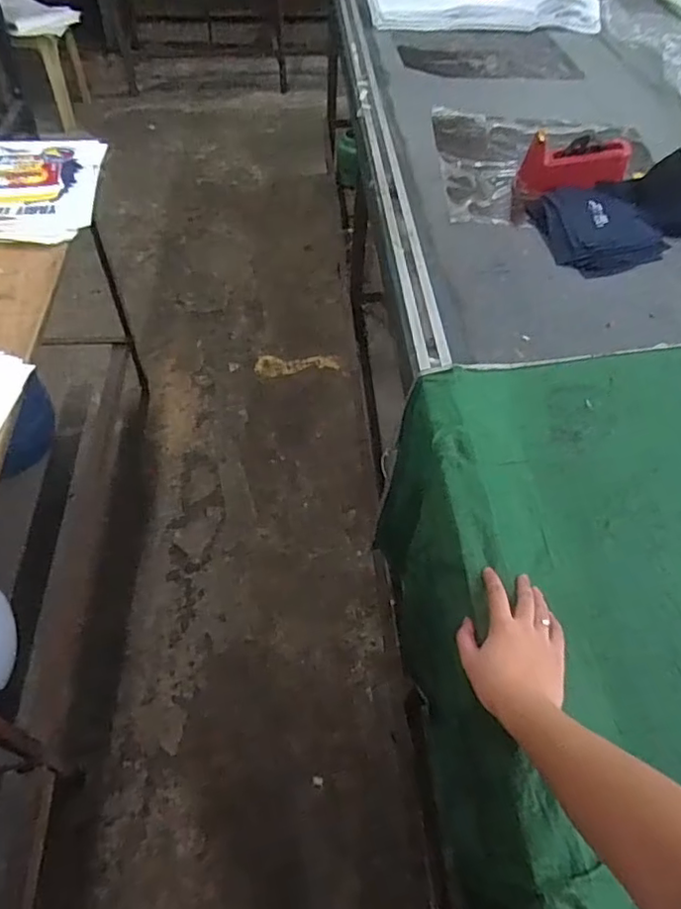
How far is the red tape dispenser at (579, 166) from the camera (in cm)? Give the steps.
Opposite edges: (520, 164), (626, 174)
Actual size ≈ 20.9 cm
Apparent size = √((626 - 520)² + (174 - 164)²) = 106 px
Focal length ≈ 600 px
Depth = focal length · actual size / apparent size = 600 · 20.9 / 106 = 118.3 cm
